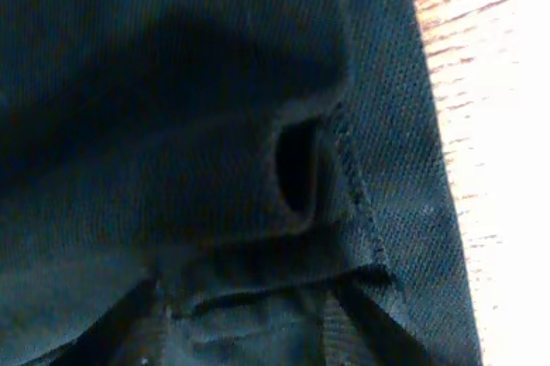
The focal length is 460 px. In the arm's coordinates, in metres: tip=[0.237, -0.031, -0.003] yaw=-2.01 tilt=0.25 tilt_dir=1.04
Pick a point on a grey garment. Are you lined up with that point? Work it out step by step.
Grey garment: at (74, 42)
Spot straight below the gripper: (246, 294)
Offset right in the image ~ -0.037 m
Offset up in the image ~ 0.051 m
Image right, in the arm's axes = (cos(yaw), sin(yaw)) = (cos(-2.01), sin(-2.01)) = (-0.425, -0.905)
Image up, in the arm's axes = (-sin(yaw), cos(yaw)) = (0.905, -0.425)
Move = offset right * image right + offset up * image up = -0.037 * (-0.425, -0.905) + 0.051 * (0.905, -0.425) = (0.062, 0.012) m
Goal = tip + move = (0.237, -0.031) + (0.062, 0.012) = (0.299, -0.019) m
Distance to move = sqrt(0.062**2 + 0.012**2) = 0.063 m
Lined up (within 0.02 m)? 0.063 >= 0.02, so no
